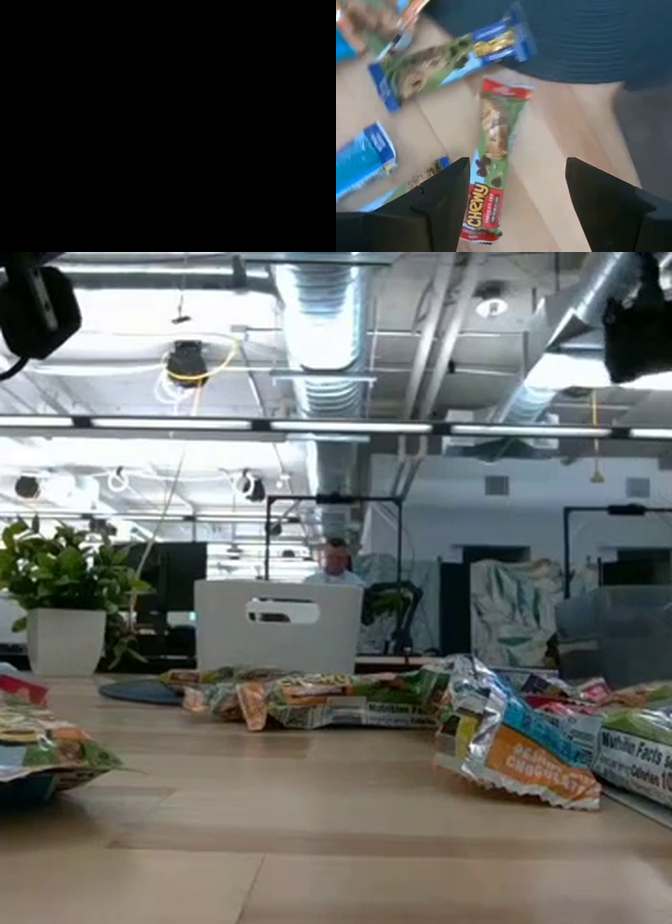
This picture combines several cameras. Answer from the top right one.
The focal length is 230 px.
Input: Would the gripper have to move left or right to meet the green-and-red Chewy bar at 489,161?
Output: left
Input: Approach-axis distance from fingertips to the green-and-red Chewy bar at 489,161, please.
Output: about 2.5 in
